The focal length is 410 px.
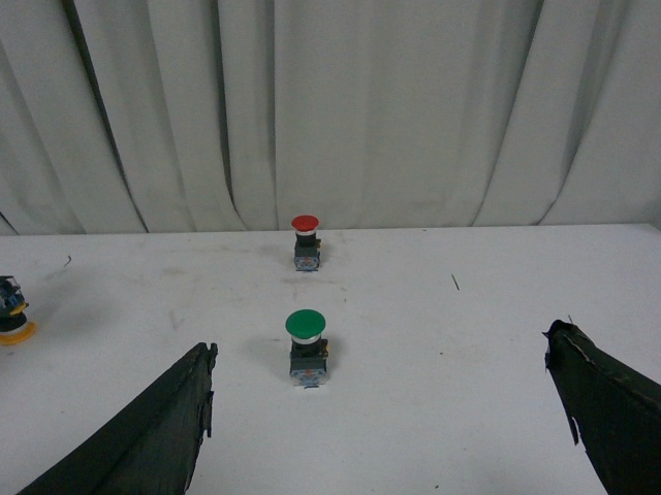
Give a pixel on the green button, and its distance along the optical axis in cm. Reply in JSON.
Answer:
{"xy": [308, 345], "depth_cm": 39.2}

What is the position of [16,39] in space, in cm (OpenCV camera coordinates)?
(-40.9, -27.7, 53.0)

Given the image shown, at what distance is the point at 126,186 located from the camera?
0.668m

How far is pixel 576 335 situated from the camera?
0.094 m

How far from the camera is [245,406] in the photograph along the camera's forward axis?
403mm

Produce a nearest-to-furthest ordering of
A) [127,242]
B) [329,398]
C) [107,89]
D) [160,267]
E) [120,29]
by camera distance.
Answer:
[329,398], [120,29], [107,89], [160,267], [127,242]

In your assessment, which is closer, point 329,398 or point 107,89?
point 329,398

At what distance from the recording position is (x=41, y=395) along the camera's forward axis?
423mm

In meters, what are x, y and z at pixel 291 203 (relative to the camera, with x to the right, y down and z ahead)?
(-0.065, -0.081, 0.680)

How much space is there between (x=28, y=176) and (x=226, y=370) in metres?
0.504

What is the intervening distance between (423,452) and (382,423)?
44 millimetres

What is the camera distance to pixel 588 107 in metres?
0.586

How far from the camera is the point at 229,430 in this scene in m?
0.381

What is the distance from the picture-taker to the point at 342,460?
0.353 m

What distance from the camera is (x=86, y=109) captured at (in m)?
0.586

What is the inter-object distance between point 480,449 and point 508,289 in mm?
261

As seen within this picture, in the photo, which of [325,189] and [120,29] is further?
[325,189]

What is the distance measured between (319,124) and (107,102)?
0.980 feet
